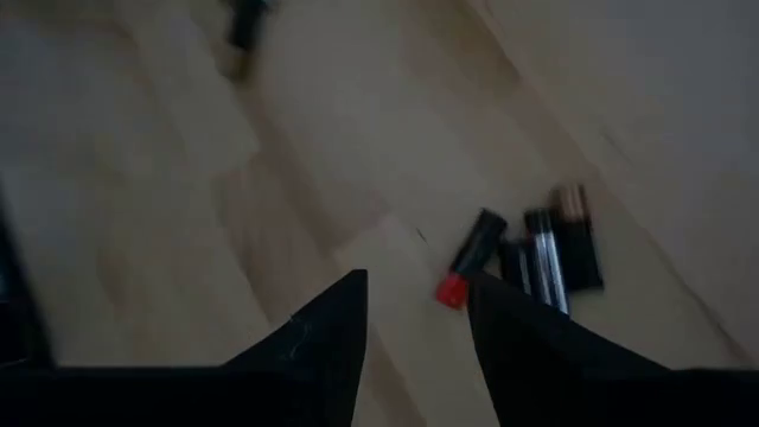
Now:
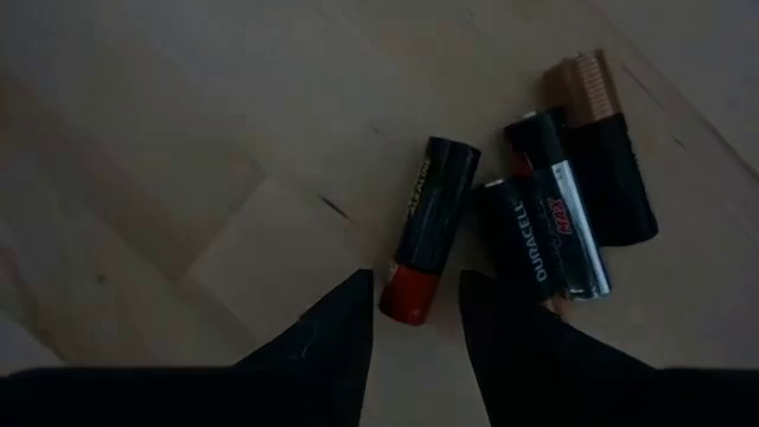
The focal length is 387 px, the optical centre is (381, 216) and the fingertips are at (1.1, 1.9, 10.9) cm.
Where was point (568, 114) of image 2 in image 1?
[560, 214]
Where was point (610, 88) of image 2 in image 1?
[584, 206]
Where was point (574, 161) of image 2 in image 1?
[558, 240]
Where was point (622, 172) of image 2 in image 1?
[582, 251]
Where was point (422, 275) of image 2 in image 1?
[462, 281]
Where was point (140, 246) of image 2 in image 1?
[312, 231]
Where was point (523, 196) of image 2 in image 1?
[526, 251]
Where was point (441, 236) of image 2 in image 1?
[477, 262]
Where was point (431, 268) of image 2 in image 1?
[468, 278]
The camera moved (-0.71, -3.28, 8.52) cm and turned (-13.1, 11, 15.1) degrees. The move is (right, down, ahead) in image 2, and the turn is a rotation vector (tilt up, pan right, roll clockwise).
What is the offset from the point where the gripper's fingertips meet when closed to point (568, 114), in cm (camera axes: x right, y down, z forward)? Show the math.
Same point in image 1: (560, 214)
Lens distortion: small
Corrected for the turn = (560, 214) rotated by (13.1, -11, -15.1) degrees = (464, 91)
Disparity in x = 464 - 568 = -104 px
Pixels from centre = 464 - 381 = 83 px
Depth = (focal length * move right - pixels from centre * move ahead) / disparity = (387 * (-0.71) - 83 * 8.52) / (-104) = (-274.77 - 707.16) / (-104) = -981.93 / (-104) = 9.4 cm
Right of the camera = (x - centre x) * depth / focal length = (568 - 381) * 9.4 / 387 = 4.5 cm
Down from the camera = (y - centre y) * depth / focal length = (114 - 216) * 9.4 / 387 = -2.5 cm
From the fingertips = (right, down, depth) - fingertips = (4.5, -2.5, 9.4) - (1.1, 1.9, 10.9) = (3.4, -4.4, -1.5) cm
Would the fingertips close on that exact spot? no
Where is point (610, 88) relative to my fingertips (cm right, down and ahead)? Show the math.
Same point in image 1: (584, 206)
Lens distortion: small
Corrected for the turn = (584, 206) rotated by (13.1, -11, -15.1) degrees = (484, 78)
Disparity in x = 484 - 610 = -126 px
Pixels from centre = 484 - 381 = 103 px
Depth = (focal length * move right - pixels from centre * move ahead) / disparity = (387 * (-0.71) - 103 * 8.52) / (-126) = (-274.77 - 877.56) / (-126) = -1152.33 / (-126) = 9.1 cm
Right of the camera = (x - centre x) * depth / focal length = (610 - 381) * 9.1 / 387 = 5.4 cm
Down from the camera = (y - centre y) * depth / focal length = (88 - 216) * 9.1 / 387 = -3.0 cm
From the fingertips = (right, down, depth) - fingertips = (5.4, -3.0, 9.1) - (1.1, 1.9, 10.9) = (4.3, -4.9, -1.8) cm
Would the fingertips close on that exact spot? no
